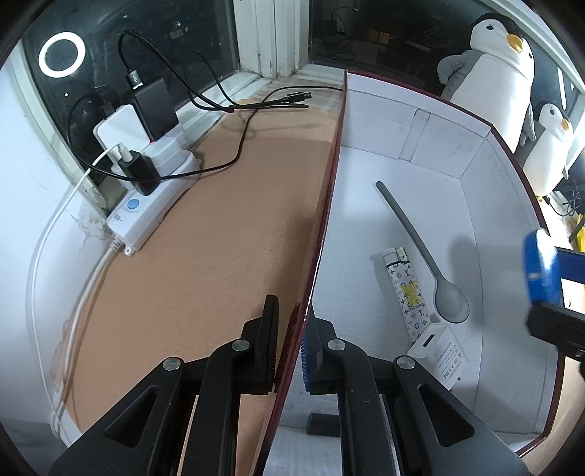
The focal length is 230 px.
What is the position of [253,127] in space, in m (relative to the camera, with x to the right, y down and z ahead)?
(-0.048, -0.162, 0.283)

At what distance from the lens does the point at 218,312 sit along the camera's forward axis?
16.5 cm

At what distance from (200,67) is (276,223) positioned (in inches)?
12.35

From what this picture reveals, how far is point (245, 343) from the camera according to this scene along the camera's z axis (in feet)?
0.26

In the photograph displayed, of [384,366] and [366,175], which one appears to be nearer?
[384,366]

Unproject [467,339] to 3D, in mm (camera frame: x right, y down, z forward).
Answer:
(165, 89, 142)

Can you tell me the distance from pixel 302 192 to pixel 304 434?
0.706 ft

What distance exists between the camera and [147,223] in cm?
19.0

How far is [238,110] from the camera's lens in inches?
12.30

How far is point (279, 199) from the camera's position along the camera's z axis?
218 mm

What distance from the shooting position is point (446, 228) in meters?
0.20

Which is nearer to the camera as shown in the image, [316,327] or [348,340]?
[316,327]

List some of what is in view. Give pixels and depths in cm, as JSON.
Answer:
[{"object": "lighter", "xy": [404, 289], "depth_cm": 16.1}, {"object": "white charger", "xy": [441, 352], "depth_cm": 11.6}]

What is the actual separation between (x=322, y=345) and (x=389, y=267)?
0.12 meters

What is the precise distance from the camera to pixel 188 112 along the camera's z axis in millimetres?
282

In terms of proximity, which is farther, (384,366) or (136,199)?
(136,199)

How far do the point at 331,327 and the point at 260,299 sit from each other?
9.1cm

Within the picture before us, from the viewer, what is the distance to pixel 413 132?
209 millimetres
